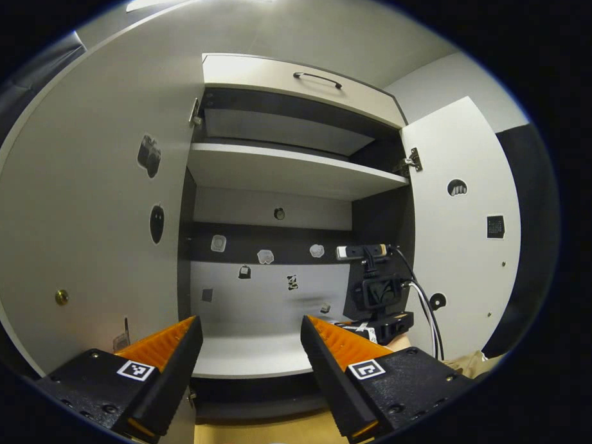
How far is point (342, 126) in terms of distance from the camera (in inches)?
19.28

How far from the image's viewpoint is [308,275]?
61.2 centimetres

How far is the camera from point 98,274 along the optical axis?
0.072m

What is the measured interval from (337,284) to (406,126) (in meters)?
0.568

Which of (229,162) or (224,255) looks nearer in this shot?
(229,162)

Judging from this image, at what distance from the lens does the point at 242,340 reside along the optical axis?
403mm

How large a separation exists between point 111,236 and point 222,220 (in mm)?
467

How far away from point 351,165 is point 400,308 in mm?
383

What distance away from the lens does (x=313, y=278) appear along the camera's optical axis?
613 millimetres

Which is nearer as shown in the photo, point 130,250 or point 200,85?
point 130,250

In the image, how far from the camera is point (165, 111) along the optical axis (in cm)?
15.3

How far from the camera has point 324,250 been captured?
2.059 ft

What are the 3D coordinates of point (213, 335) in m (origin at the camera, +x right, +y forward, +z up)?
(-0.189, 0.409, -0.325)

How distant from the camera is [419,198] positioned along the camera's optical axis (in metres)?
0.417

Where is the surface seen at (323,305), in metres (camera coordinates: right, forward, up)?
(0.101, 0.614, -0.302)

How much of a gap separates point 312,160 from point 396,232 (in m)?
0.297

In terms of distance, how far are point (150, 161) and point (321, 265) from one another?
0.565 metres

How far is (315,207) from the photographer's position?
62.9 cm

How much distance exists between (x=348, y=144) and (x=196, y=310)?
74.2cm

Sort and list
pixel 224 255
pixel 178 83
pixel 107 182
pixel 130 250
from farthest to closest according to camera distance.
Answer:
pixel 224 255, pixel 178 83, pixel 130 250, pixel 107 182

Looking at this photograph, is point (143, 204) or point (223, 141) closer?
point (143, 204)

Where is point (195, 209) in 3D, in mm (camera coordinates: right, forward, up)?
(-277, 523, 43)

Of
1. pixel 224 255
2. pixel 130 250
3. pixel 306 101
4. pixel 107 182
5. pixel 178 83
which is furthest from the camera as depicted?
pixel 224 255
